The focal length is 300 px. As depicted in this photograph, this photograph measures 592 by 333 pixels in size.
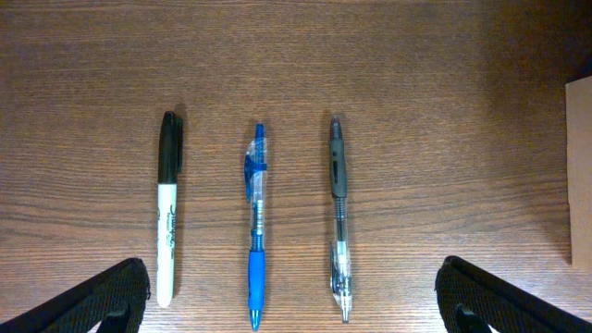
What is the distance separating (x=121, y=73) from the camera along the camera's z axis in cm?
21.9

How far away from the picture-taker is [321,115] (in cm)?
21.8

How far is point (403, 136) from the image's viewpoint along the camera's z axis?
0.712ft

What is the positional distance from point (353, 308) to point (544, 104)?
0.667 ft

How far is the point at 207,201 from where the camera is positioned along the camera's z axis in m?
0.216

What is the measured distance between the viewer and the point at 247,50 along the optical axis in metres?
0.219

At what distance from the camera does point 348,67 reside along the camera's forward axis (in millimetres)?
218

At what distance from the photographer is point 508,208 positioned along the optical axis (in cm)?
21.6

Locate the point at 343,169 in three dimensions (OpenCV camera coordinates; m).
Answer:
(0.032, 0.002, 0.208)

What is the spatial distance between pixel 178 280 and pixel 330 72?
7.35 inches

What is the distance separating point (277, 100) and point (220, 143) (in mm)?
52

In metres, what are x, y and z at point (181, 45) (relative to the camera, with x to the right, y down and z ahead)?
(-0.084, -0.089, 0.219)

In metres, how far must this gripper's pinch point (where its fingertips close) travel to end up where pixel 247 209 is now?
0.126

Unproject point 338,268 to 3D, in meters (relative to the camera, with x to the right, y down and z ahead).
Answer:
(0.029, 0.071, 0.209)

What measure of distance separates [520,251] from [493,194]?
4.5cm

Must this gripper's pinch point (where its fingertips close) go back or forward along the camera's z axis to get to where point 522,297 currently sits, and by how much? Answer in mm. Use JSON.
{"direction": "back", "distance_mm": 29}

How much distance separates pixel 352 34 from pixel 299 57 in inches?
1.69

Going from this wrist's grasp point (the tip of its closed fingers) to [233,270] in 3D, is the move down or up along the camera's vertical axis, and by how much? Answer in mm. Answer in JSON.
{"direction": "down", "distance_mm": 40}

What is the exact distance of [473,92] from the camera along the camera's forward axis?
0.218 metres

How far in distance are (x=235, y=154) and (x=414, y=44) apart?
0.503 feet

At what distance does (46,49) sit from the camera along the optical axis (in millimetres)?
219

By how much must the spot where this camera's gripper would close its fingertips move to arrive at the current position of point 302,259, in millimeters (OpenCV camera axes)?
(5, 32, 120)
